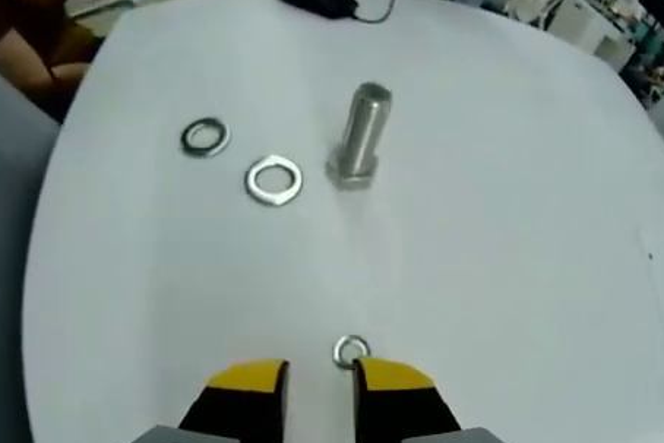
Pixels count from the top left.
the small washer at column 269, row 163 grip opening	3 cm
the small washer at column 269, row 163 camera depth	20 cm
